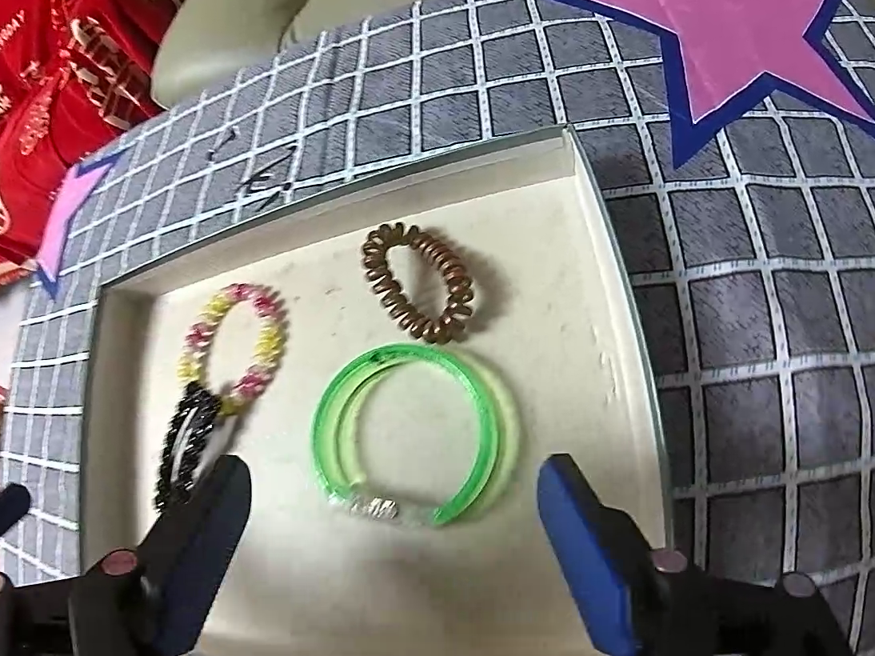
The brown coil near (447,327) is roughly 0.038 m across.
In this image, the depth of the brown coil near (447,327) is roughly 0.198 m.
